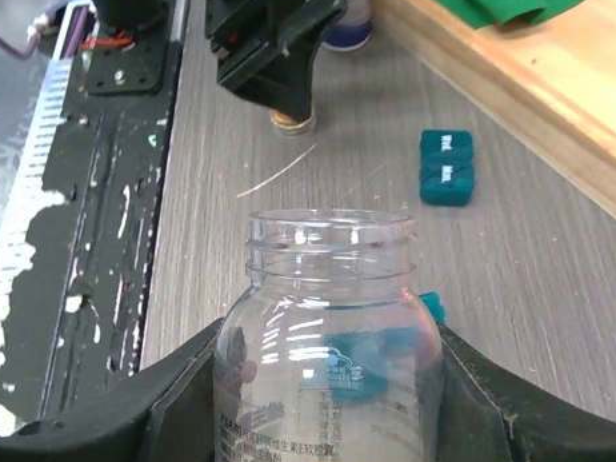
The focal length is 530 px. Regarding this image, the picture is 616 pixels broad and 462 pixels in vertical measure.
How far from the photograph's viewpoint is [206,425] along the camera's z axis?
110 mm

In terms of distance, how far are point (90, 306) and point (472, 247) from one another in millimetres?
288

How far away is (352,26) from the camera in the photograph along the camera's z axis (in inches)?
18.78

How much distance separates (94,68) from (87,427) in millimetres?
505

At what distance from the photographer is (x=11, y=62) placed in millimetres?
541

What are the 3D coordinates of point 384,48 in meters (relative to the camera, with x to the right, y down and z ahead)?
(0.072, -0.169, 0.497)

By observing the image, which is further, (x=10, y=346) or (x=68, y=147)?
(x=68, y=147)

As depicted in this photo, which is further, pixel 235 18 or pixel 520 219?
pixel 520 219

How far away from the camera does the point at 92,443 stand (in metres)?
0.062

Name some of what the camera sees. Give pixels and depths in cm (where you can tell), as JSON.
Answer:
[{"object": "clear open bottle", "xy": [332, 398]}, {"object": "blue label", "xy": [348, 36], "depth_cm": 48.5}]

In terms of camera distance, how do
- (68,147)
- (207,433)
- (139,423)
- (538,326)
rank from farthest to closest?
1. (68,147)
2. (538,326)
3. (207,433)
4. (139,423)

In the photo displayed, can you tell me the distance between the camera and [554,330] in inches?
13.55

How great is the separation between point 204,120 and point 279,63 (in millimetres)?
132

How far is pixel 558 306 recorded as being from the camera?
0.353 meters

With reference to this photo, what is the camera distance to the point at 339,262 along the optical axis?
0.317 feet

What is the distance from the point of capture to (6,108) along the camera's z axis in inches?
19.99

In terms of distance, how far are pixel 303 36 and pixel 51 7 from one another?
0.369 meters

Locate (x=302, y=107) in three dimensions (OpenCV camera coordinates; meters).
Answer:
(-0.004, -0.093, 0.408)
